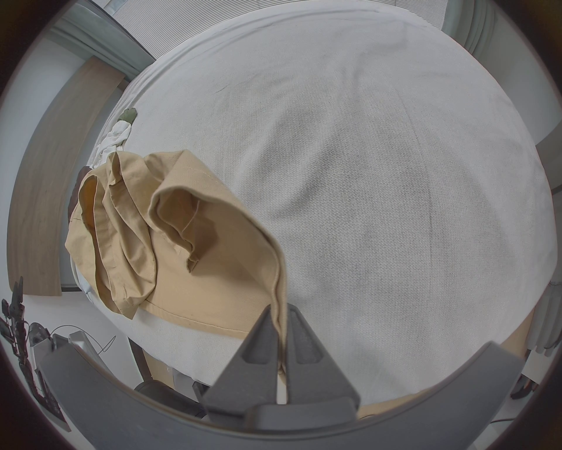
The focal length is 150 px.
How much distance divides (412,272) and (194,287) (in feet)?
0.692

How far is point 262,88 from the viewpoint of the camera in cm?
16.4

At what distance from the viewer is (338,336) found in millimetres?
109

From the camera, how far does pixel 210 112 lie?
0.183 meters

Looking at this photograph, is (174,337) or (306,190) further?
(174,337)

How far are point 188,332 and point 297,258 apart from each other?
0.174 meters

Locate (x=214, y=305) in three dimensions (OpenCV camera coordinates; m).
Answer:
(-0.066, 0.080, 0.136)

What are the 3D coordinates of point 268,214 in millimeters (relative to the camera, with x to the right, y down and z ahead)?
(-10, -9, 134)

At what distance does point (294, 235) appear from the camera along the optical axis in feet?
0.415

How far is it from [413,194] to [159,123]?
1.413ft

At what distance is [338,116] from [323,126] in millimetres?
22

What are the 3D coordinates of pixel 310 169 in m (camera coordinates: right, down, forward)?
(0.027, -0.050, 0.129)

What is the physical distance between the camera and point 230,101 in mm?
175

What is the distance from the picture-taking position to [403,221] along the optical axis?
10.6 centimetres

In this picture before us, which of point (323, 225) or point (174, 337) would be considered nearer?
point (323, 225)

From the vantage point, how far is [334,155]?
0.126 metres

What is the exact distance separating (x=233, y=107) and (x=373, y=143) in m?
0.182

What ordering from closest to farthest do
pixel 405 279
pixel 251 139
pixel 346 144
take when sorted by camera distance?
pixel 405 279, pixel 346 144, pixel 251 139

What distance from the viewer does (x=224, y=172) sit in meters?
0.156

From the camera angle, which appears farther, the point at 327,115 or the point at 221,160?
the point at 221,160

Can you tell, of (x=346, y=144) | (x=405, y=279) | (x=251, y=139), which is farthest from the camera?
(x=251, y=139)

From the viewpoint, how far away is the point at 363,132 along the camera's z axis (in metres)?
0.122

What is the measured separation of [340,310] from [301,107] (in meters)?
0.207
